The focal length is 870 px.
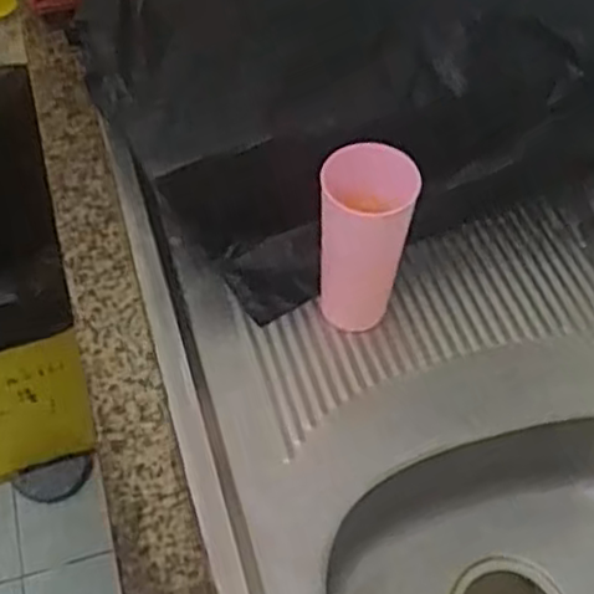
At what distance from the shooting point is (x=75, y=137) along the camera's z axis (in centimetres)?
89.9

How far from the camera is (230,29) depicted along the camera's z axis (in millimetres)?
795

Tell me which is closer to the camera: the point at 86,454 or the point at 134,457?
the point at 134,457

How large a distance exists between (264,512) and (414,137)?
0.353 m

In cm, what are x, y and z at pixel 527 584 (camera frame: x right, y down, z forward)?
(20.4, 25.3, 79.1)

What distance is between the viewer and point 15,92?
122.8 centimetres

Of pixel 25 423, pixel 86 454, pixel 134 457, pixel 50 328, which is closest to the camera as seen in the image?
pixel 134 457

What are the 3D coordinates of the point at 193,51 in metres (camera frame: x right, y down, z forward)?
(-0.097, -0.229, 0.796)

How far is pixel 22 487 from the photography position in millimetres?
1523

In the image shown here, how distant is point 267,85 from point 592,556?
0.519 meters

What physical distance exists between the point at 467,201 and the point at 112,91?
0.358 metres

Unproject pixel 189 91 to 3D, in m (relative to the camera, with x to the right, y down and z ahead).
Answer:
(-0.103, -0.196, 0.816)

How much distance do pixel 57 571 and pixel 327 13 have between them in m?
1.078

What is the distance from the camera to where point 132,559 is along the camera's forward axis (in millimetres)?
654

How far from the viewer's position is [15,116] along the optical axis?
1.177 meters

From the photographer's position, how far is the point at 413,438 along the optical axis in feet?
2.397

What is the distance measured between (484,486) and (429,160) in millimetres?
298

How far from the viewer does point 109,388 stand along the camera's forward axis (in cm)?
73.4

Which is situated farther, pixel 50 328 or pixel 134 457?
pixel 50 328

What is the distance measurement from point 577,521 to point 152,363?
0.401 metres

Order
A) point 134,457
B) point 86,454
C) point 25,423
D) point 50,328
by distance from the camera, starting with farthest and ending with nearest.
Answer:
point 86,454 → point 25,423 → point 50,328 → point 134,457

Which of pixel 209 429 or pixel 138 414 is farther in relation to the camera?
pixel 209 429

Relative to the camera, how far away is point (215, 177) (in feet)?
2.452
